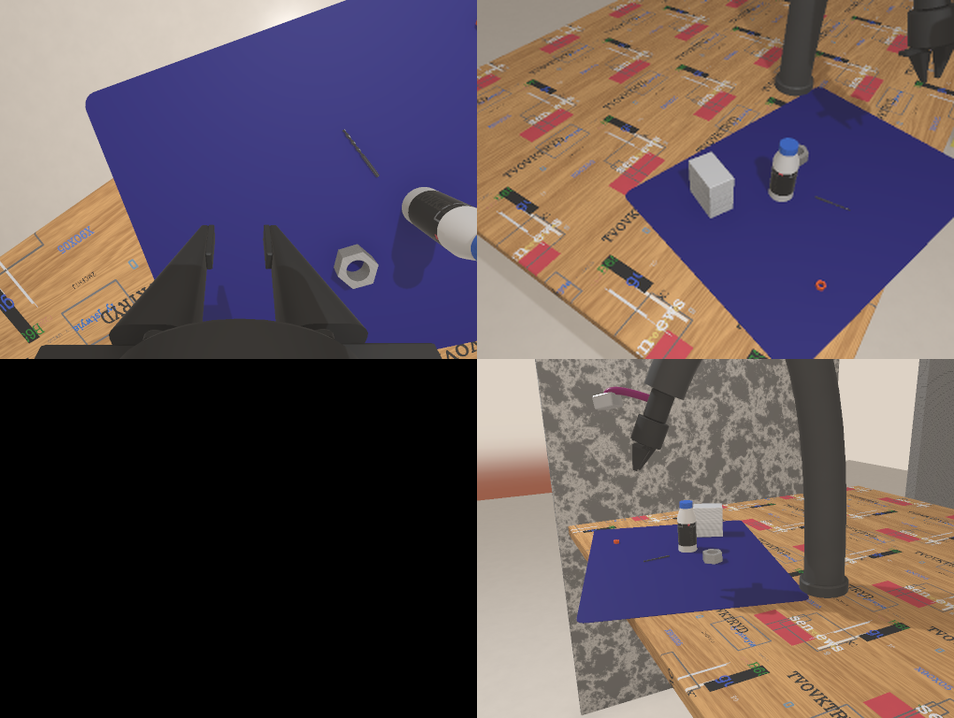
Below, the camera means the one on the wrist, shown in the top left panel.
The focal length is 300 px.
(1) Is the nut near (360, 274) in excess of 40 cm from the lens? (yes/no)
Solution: no
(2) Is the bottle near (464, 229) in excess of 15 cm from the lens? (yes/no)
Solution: yes
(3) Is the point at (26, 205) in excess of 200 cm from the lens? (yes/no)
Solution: no
